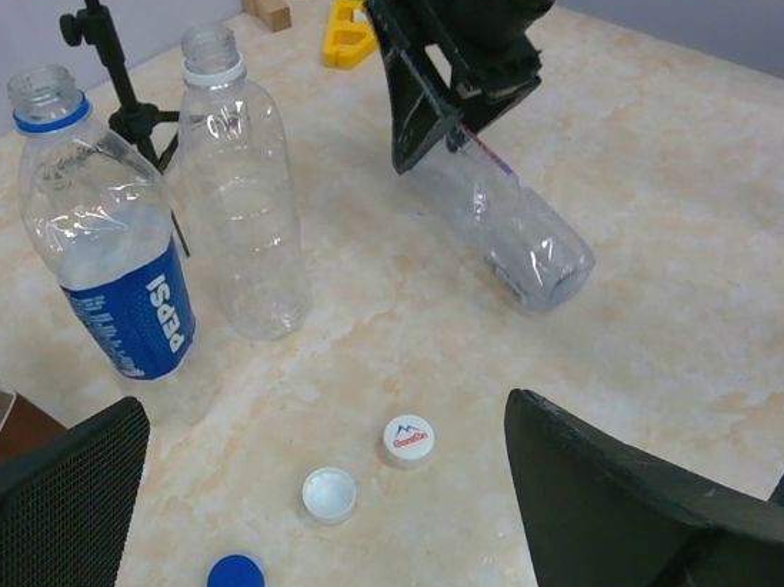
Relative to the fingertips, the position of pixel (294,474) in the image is lower.
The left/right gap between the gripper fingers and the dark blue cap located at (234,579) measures 5.0 centimetres left.
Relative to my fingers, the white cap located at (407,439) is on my right.
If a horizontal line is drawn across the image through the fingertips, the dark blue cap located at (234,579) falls below it.
